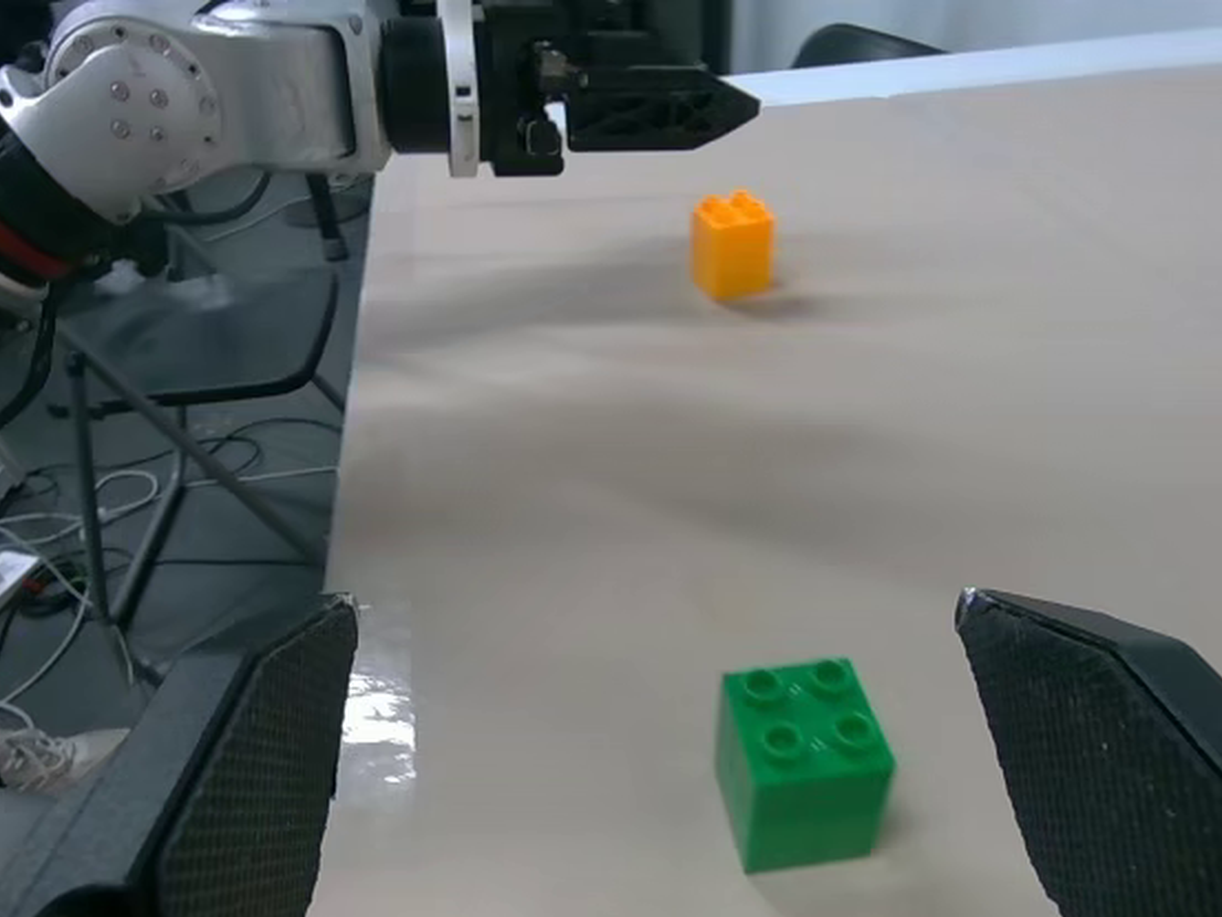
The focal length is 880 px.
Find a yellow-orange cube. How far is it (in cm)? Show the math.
Location: (732, 230)
Edges: (733, 193), (733, 297)
Size in pixels = 297 - 193 = 104 px
Physical size: about 5.0 cm
Distance from the camera = focal length * physical size / size in pixels = 880 * 5.0 / 104 = 42.3 cm
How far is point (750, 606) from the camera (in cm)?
26.3
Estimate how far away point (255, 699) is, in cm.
7.1
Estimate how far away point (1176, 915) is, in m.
0.066
